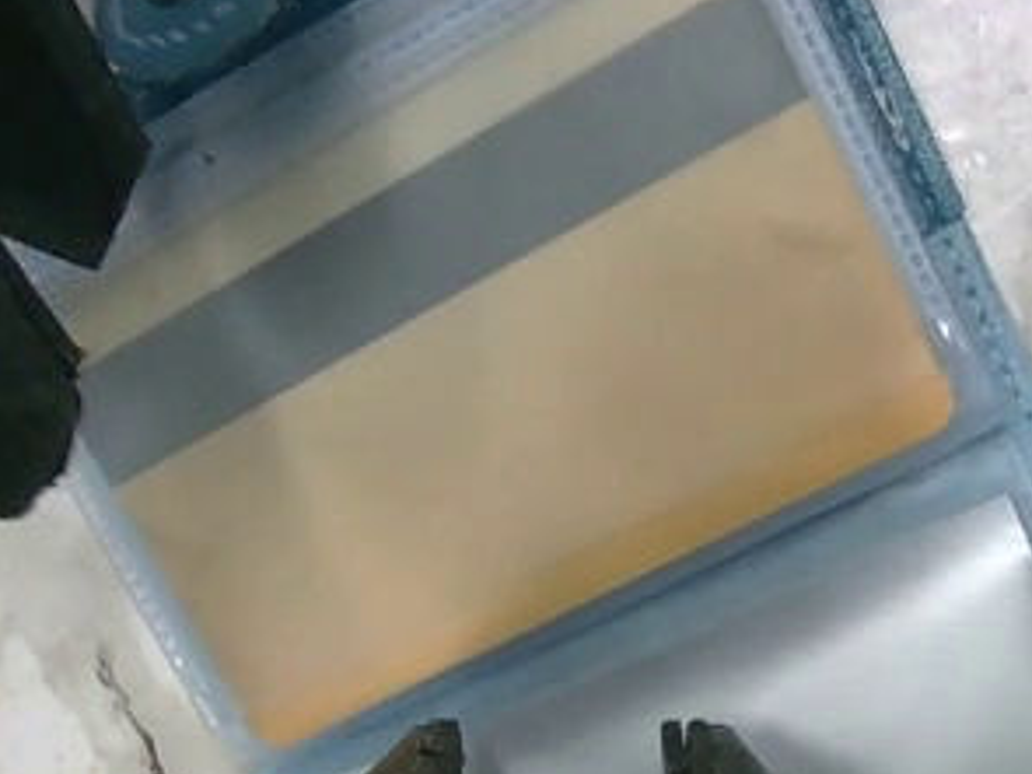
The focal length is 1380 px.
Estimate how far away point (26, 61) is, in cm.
12.3
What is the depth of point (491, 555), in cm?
14.6
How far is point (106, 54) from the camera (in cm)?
12.8
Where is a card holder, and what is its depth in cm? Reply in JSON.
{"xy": [561, 387], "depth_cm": 14.1}
